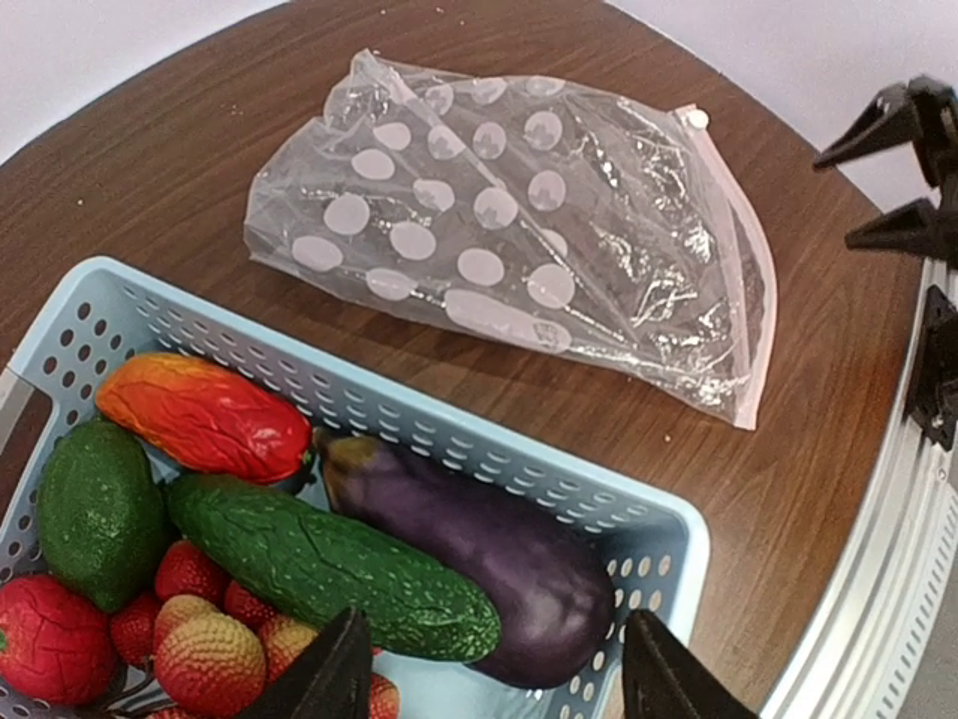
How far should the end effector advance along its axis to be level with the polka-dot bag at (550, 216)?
24.9 cm.
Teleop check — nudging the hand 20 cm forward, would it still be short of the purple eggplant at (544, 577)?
Nope.
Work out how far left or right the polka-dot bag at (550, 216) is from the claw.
3.2 cm right.
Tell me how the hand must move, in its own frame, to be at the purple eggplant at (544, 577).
1.7 cm right / 5.3 cm down / 6.5 cm forward.
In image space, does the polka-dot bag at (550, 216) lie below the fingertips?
Nope.
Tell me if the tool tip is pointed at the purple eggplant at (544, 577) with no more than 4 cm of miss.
Nope.
